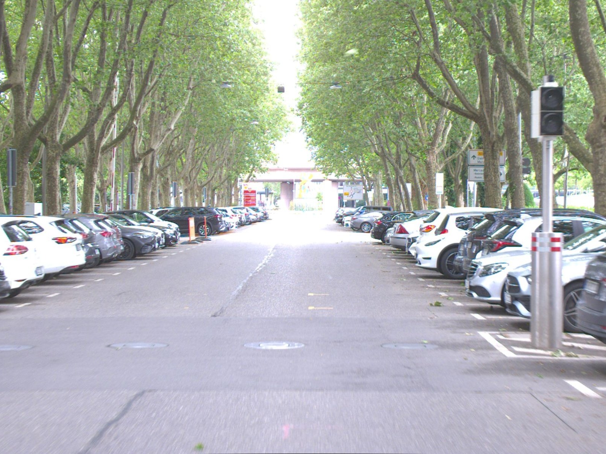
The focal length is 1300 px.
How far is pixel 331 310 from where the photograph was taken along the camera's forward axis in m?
19.8

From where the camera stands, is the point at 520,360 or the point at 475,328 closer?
the point at 520,360

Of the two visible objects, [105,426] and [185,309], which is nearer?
[105,426]

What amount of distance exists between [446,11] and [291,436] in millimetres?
56405

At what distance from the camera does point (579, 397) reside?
10.6 meters

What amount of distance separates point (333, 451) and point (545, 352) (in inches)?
260

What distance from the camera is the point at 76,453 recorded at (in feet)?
26.2

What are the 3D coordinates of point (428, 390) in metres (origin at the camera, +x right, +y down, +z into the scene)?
(1.06, 1.37, 10.94)

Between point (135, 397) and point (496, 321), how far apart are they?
28.2 feet

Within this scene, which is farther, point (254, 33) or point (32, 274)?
point (254, 33)

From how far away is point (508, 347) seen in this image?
1461 cm

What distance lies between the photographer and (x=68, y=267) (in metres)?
26.6

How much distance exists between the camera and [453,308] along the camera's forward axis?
20191mm

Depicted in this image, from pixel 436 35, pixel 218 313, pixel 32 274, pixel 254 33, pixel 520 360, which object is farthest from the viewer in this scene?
pixel 254 33

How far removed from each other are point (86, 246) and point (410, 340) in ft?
43.5

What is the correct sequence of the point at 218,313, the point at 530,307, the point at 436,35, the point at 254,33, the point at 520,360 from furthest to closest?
the point at 254,33
the point at 436,35
the point at 218,313
the point at 530,307
the point at 520,360

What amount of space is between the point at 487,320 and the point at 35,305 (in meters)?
7.35

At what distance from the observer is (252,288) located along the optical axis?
24.7 meters

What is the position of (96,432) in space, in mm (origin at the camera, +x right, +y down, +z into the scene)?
(-1397, 1384, 8793)

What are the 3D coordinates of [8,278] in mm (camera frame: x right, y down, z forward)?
(-4363, 756, 19238)

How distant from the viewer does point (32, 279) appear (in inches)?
848

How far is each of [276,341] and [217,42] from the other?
51.0 m

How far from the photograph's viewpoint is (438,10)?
6111 cm
